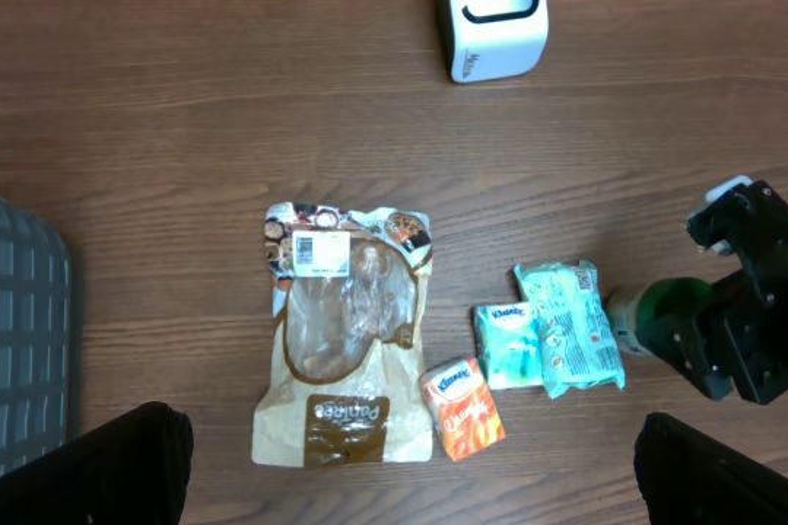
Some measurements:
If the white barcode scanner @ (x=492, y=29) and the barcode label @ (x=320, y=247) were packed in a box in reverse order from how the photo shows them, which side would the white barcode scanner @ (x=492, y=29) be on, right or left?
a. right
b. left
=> b. left
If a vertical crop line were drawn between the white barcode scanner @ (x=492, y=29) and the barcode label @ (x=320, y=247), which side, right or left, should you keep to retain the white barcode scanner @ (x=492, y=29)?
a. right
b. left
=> a. right
